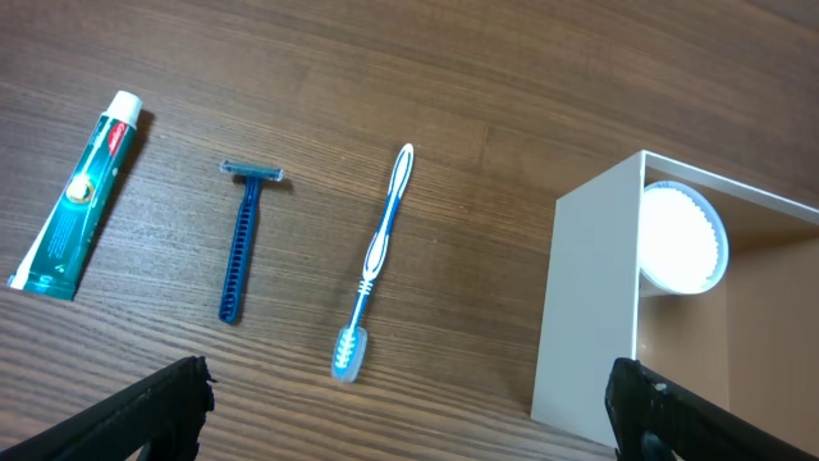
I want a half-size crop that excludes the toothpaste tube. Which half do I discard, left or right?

left

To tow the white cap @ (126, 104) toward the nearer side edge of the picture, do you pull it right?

no

